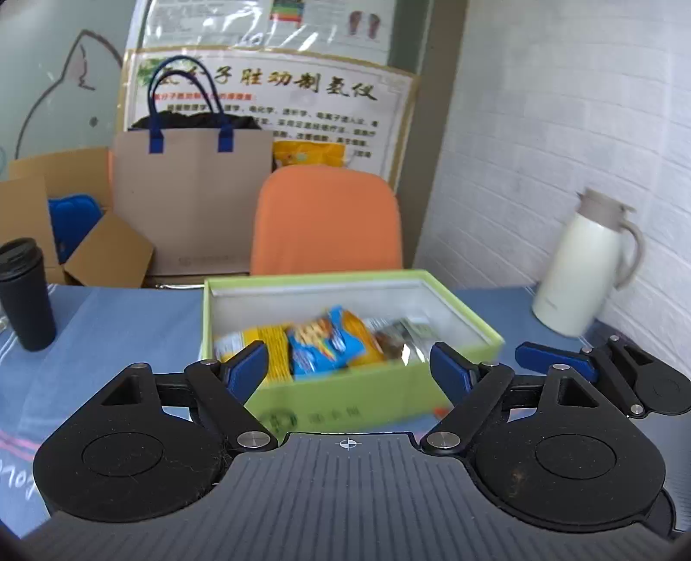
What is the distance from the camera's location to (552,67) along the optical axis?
56.6 centimetres

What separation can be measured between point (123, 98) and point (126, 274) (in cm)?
62.2

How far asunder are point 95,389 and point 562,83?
1.008 metres

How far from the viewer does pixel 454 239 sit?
3.359 feet

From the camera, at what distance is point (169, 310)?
1.285ft

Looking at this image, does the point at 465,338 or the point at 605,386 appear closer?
the point at 605,386

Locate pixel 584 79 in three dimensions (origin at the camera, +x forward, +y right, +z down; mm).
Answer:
(485, 524, -430)

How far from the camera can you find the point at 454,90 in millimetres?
964

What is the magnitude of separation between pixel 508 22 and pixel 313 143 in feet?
2.455

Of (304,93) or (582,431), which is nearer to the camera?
(582,431)

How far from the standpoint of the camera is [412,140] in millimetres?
1054

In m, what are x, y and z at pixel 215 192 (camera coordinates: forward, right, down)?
(0.733, -0.337, -0.194)

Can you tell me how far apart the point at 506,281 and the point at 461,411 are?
2.685ft

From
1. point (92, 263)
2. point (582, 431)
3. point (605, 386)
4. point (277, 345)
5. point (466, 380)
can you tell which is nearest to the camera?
point (582, 431)

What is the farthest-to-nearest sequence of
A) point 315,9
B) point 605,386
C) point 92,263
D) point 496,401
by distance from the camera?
1. point 315,9
2. point 92,263
3. point 605,386
4. point 496,401

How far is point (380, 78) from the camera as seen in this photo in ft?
2.982

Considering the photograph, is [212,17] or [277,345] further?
[212,17]

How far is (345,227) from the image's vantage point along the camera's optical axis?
2.470ft

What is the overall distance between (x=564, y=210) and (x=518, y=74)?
0.411 meters

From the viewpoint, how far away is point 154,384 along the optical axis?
0.076m

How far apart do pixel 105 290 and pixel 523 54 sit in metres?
1.087

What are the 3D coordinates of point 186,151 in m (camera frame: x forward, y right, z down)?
(0.666, -0.398, -0.287)

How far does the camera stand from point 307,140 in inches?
38.12
